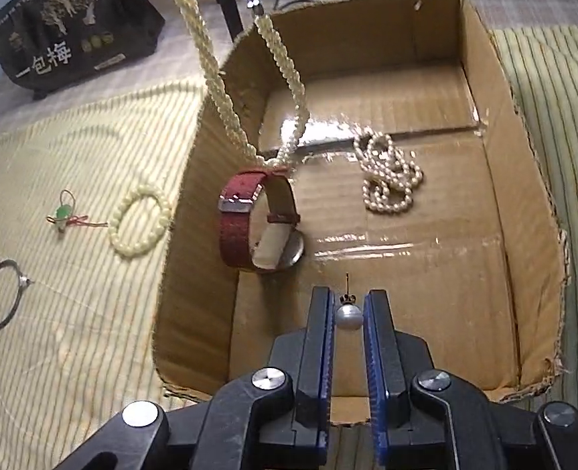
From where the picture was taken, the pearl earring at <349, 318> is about 127 mm away.
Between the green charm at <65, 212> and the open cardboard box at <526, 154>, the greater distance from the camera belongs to the green charm.
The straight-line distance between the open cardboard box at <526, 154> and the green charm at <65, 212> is 360 mm.
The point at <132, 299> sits 272 mm from the camera.
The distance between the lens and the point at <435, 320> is 198 mm.
